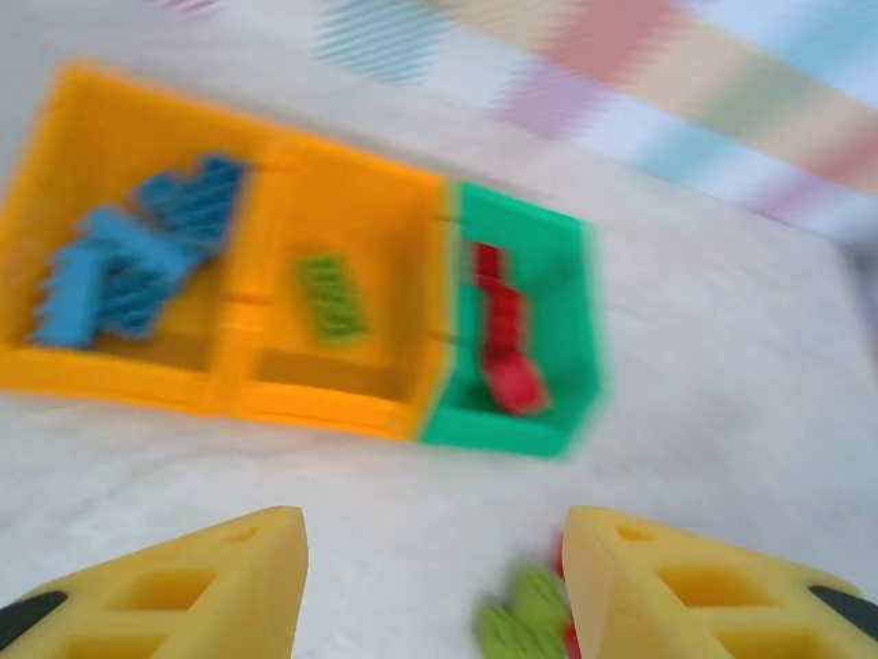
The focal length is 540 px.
I'm about to grab the blue brick seen at (72, 308). How wide is it?
Answer: It's about 3.0cm across.
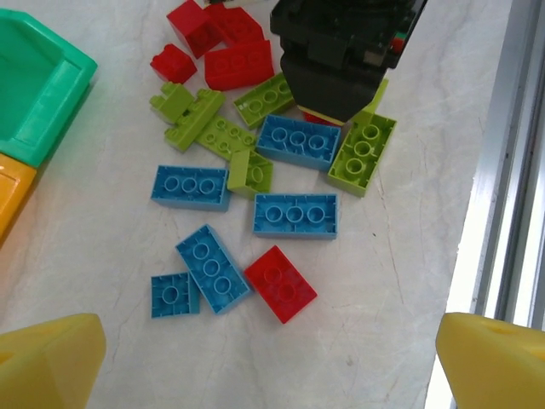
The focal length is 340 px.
I'm about to grab the red lego seen at (273, 276). How wide is it?
Answer: It's about 3.1cm across.
